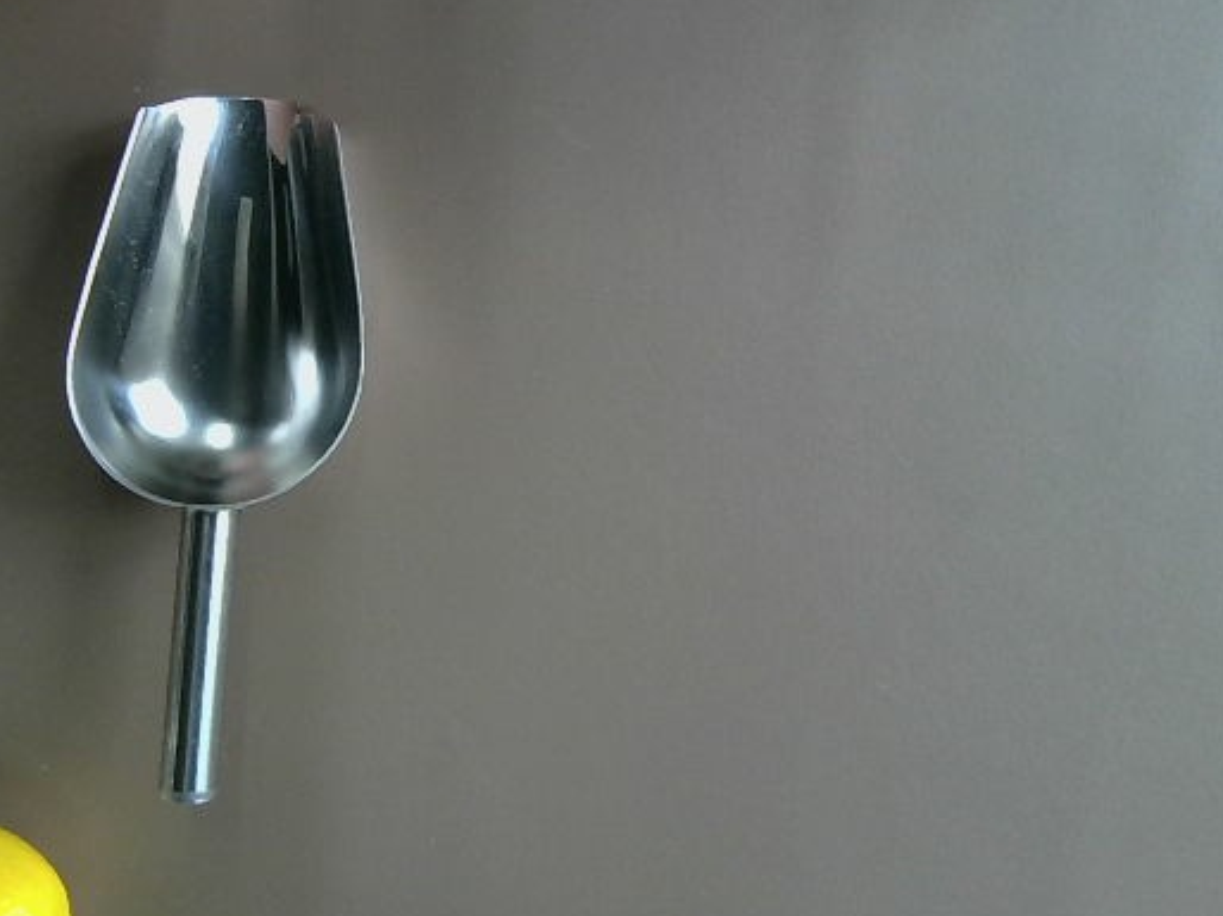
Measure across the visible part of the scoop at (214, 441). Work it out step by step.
Physical size ≈ 23.0 cm
Endpoints: (214, 98), (214, 772)
Size in pixels = 772 − 98 = 674 px
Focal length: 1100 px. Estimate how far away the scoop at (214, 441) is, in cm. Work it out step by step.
Distance = focal length × physical size / size in pixels = 1100 × 23.0 / 674 = 37.5 cm
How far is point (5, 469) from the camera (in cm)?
40.5
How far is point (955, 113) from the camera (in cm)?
39.9
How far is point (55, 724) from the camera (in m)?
0.409
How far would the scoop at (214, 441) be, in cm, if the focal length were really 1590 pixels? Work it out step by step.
Distance = focal length × physical size / size in pixels = 1590 × 23.0 / 674 = 54.3 cm
